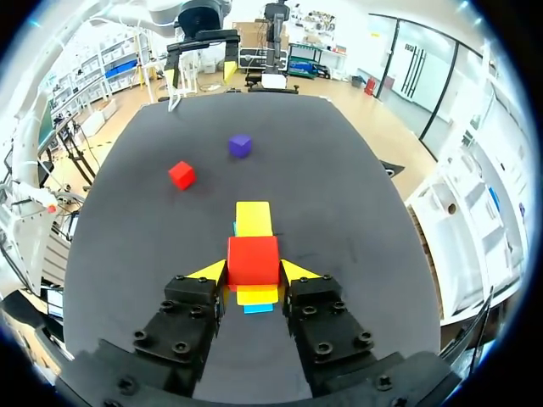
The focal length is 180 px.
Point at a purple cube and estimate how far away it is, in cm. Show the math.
Pixel: (240, 144)
Edges: (229, 146), (251, 146)
Size in pixels = 251 − 229 = 22 px
True size ≈ 4.1 cm
Depth = focal length × true size ÷ size in pixels = 180 × 4.1 ÷ 22 = 33.5 cm
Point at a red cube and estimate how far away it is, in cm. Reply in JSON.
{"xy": [183, 175], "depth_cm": 26.1}
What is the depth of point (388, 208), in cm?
27.5
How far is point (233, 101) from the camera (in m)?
0.478
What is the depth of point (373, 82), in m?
2.846
